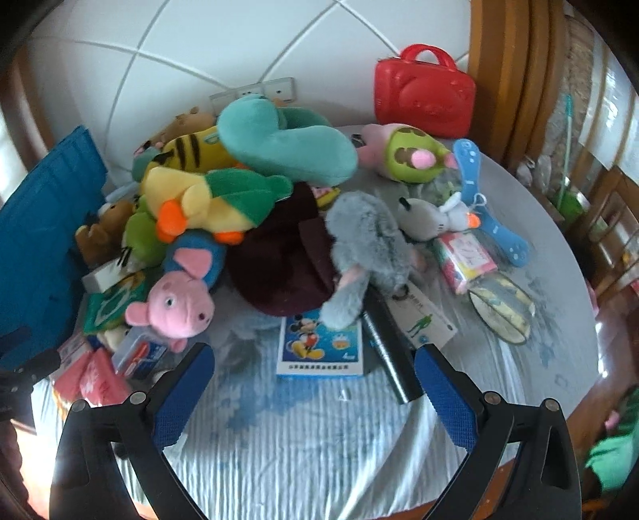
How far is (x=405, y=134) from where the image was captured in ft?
1.25

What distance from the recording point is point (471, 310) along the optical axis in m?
0.30

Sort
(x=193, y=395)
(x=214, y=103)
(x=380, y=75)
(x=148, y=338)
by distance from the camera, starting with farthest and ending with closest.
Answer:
(x=214, y=103), (x=380, y=75), (x=148, y=338), (x=193, y=395)

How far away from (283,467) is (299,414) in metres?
0.07

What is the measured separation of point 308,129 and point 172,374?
0.36 m

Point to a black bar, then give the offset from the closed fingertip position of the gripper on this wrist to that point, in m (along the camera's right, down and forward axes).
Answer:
[389, 352], offset (0.081, 0.051, 0.123)

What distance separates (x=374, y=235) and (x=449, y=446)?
26.8 cm

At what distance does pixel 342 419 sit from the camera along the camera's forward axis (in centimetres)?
24.3

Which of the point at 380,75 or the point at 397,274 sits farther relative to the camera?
the point at 380,75

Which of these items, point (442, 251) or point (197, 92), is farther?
point (197, 92)

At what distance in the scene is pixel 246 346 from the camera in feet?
1.00

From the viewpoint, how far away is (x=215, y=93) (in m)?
0.54

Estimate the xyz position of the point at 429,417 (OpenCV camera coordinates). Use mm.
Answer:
(132, 166, 226)

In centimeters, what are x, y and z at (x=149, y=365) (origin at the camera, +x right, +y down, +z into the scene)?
(-23.3, 12.9, 27.2)

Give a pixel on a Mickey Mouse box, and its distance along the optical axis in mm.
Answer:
(320, 344), 281 mm

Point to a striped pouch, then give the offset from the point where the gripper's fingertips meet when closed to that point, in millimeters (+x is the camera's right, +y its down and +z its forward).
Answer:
[503, 308], offset (239, 8, 114)

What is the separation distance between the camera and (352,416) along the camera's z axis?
24.4 cm

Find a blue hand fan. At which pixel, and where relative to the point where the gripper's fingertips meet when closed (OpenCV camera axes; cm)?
[506, 241], offset (32.9, -9.0, 19.9)

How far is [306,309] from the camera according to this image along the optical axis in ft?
0.97

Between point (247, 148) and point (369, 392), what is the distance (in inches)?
14.11

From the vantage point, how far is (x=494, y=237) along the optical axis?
336 mm

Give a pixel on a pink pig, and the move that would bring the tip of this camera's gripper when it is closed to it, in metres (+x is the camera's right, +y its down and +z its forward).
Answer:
[176, 304], offset (-0.162, 0.000, 0.123)
